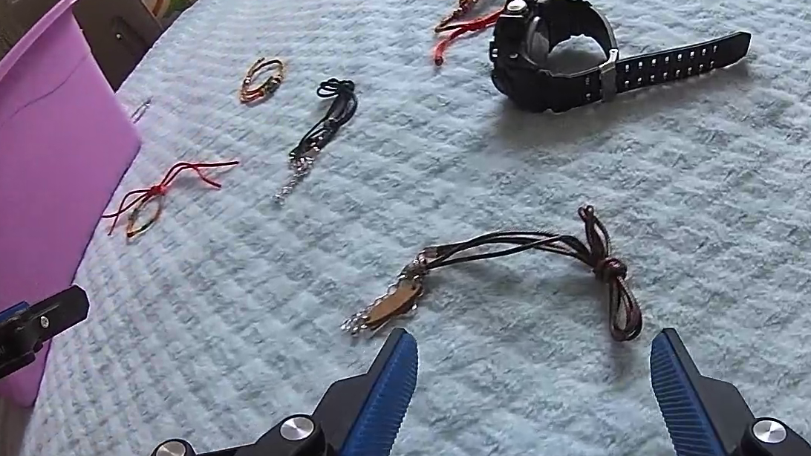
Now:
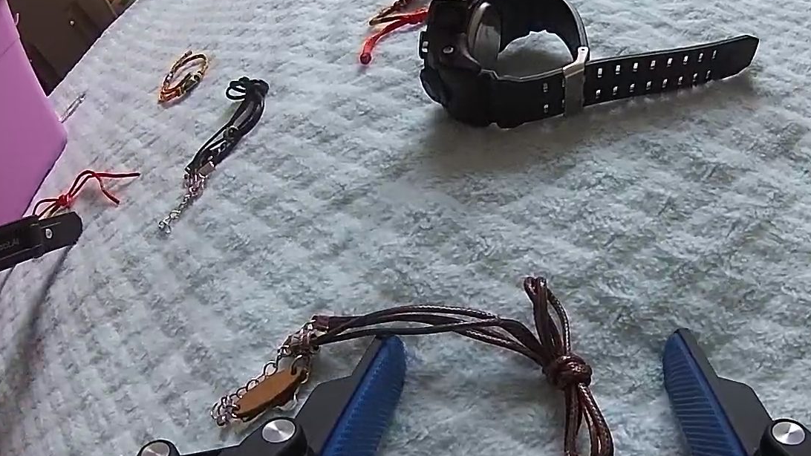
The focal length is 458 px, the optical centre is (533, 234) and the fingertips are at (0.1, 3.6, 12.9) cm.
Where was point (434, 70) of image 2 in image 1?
[503, 71]
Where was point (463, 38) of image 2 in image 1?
[523, 45]
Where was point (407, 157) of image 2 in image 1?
[485, 136]
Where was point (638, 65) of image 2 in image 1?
[655, 61]
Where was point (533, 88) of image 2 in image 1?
[578, 82]
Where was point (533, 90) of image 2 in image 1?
[578, 83]
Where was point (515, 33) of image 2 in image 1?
[560, 37]
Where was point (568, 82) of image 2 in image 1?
[604, 76]
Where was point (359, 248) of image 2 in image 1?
[455, 201]
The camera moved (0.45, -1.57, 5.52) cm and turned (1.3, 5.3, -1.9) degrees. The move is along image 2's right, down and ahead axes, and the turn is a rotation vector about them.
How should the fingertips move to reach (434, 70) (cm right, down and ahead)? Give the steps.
In image 1: (503, 71)
Lens distortion: too large to triangulate
Depth by eye ≈ 15.7 cm
Right of the camera ≈ -3.6 cm
Down from the camera ≈ -6.0 cm
From the fingertips = (right, down, depth) - fingertips = (-3.6, -6.0, 15.7) - (0.1, 3.6, 12.9) = (-3.7, -9.6, 2.8) cm
Between the fingers? no
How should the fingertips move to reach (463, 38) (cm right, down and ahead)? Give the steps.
In image 1: (523, 45)
Lens distortion: too large to triangulate
Depth by eye ≈ 15.2 cm
Right of the camera ≈ -2.5 cm
Down from the camera ≈ -7.0 cm
From the fingertips = (right, down, depth) - fingertips = (-2.5, -7.0, 15.2) - (0.1, 3.6, 12.9) = (-2.6, -10.6, 2.3) cm
Between the fingers? no
